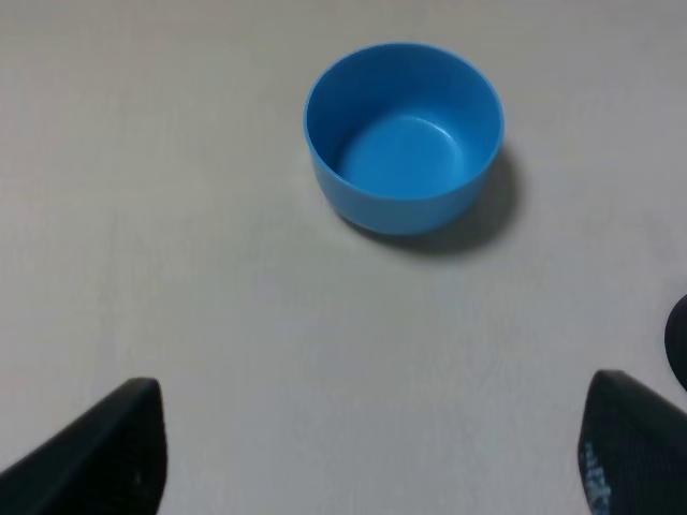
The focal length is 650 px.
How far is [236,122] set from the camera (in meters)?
0.454

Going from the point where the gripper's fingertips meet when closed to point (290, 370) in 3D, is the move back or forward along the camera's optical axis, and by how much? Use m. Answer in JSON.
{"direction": "forward", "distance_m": 0.238}

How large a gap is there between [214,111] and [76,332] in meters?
0.180

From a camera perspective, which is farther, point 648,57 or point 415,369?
point 648,57

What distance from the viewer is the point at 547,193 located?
0.432m

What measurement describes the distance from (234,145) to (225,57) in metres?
0.085

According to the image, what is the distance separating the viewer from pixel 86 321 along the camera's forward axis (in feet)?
1.231

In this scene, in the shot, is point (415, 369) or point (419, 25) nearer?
point (415, 369)

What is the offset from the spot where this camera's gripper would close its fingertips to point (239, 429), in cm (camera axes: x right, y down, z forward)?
(-6.1, 5.9, 22.1)

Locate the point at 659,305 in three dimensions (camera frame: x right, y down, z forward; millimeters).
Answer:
(183, 26, 389)

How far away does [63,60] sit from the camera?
1.578 feet

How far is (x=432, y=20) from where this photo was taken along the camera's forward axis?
513 mm

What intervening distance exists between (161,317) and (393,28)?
0.940ft

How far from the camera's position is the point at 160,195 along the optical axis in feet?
1.382

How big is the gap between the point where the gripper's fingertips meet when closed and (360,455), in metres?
0.226

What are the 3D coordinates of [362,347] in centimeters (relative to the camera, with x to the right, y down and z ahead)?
(0.7, 4.9, 37.1)

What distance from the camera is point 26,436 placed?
340 millimetres

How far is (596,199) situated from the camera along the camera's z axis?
1.412ft

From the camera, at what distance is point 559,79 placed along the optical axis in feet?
1.594

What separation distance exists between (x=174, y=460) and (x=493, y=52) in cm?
36.7

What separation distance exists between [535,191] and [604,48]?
0.508 ft

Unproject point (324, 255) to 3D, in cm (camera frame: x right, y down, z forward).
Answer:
(-1.5, -0.3, 40.2)

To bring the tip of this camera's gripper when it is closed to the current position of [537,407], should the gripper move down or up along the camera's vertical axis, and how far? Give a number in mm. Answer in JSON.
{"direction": "down", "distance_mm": 49}

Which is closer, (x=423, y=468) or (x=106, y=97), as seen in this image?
(x=423, y=468)

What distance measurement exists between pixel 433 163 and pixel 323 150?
0.072 metres
